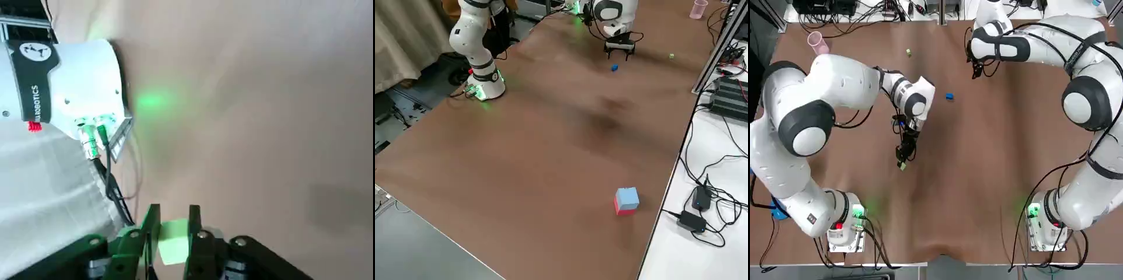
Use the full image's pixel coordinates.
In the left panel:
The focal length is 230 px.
The green cube at pixel (173, 244) lies at roughly 138mm from the camera.
The spot at (219, 249) lies at roughly 104mm from the camera.
The spot at (176, 227) lies at roughly 144mm from the camera.
The spot at (141, 238) lies at roughly 107mm from the camera.
The spot at (44, 47) lies at roughly 328mm from the camera.
The spot at (9, 181) lies at roughly 669mm from the camera.
The distance between the camera and the spot at (353, 128) comes out to 143mm.
